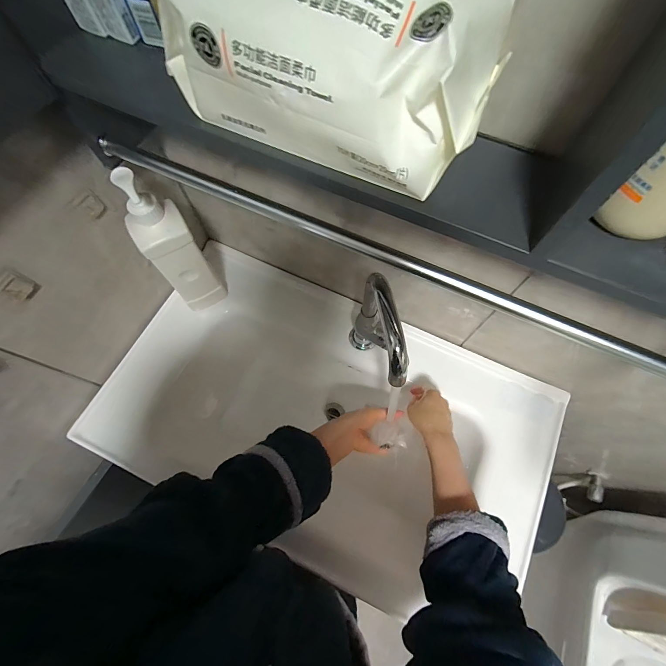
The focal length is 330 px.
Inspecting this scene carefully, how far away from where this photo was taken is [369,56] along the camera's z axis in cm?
20.3

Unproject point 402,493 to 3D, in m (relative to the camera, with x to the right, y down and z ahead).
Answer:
(0.144, 0.331, 0.649)

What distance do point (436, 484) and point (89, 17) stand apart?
628mm

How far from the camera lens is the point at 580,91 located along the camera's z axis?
0.248 m

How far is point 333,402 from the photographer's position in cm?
74.7

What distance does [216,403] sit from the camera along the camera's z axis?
0.694m

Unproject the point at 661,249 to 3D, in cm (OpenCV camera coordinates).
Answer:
(25.6, -6.2, 25.2)

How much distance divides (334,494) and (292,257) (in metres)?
0.490

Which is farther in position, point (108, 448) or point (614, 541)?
point (614, 541)

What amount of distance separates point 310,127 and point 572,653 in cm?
131.9

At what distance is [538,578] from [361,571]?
0.746 metres

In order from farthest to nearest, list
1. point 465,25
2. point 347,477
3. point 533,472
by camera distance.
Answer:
1. point 347,477
2. point 533,472
3. point 465,25

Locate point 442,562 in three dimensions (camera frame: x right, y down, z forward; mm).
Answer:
(119, 249, 336)

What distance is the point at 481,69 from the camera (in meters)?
0.228

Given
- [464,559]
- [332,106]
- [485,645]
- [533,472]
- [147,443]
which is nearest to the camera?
[332,106]

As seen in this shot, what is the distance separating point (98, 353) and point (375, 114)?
0.605m

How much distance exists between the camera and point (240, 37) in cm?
22.7

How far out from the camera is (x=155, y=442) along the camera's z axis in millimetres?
621

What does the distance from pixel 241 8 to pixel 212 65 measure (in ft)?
0.153

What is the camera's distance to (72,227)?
0.473 meters

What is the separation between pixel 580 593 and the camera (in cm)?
84.5

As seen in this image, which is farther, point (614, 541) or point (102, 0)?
point (614, 541)
